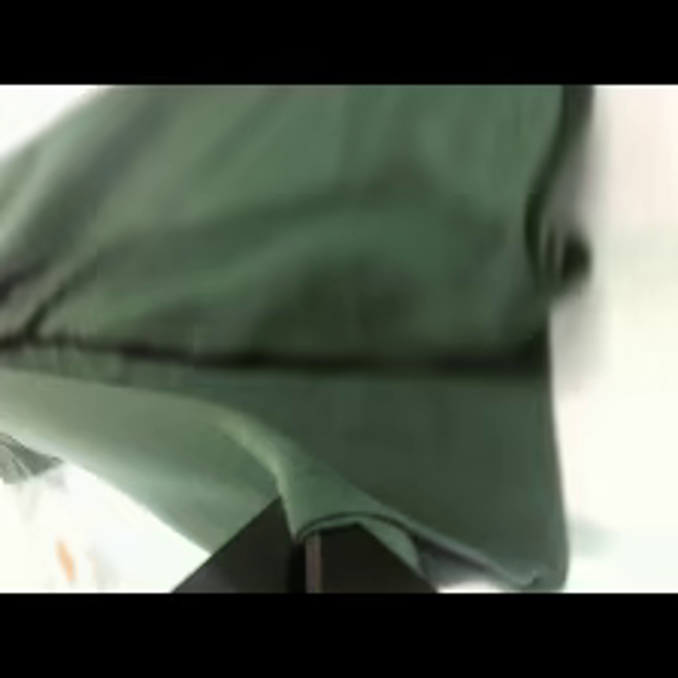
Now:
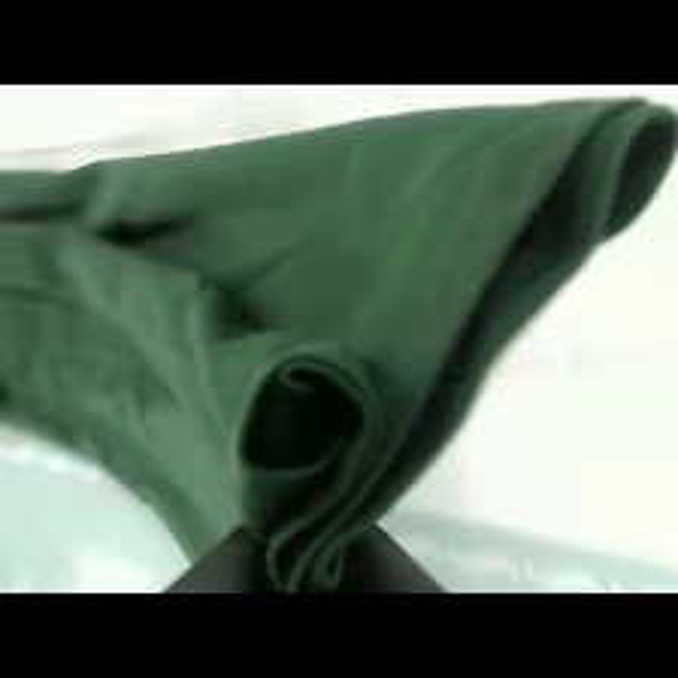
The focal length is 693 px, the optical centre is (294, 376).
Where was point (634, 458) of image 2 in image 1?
[665, 395]
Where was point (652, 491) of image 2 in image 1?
out of view
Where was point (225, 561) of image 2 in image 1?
on the gripper
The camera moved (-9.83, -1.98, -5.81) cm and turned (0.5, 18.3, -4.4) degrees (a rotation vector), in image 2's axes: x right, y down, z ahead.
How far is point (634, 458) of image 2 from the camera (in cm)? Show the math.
In image 1: (665, 395)
Lens distortion: small
Without the rotation = (665, 395) rotated by (-0.5, -18.3, 4.4) degrees = (412, 416)
Shift in x = 412 - 634 = -222 px
Pixels from centre = 412 - 294 = 118 px
Depth = (focal length × move right - pixels from centre × move ahead) / shift = (693 × (-9.83) - 118 × (-5.81)) / (-222) = (-6812.19 - (-685.58)) / (-222) = -6126.61 / (-222) = 27.6 cm
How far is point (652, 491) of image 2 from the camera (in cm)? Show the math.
In image 1: out of view, so can't triangulate
Depth by eye ≈ 27.7 cm
